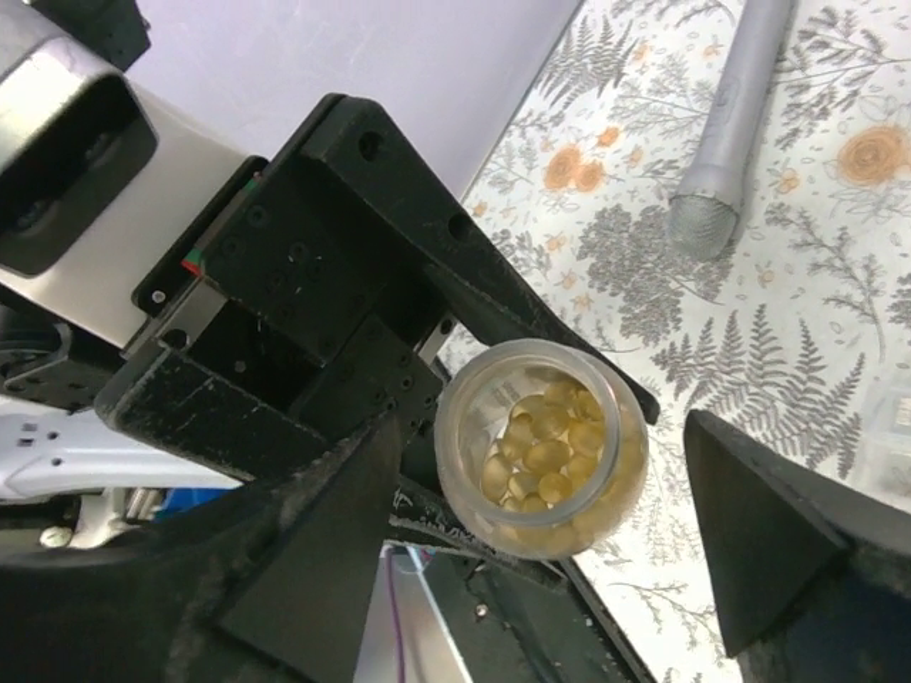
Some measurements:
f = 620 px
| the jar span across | 1.9 inches |
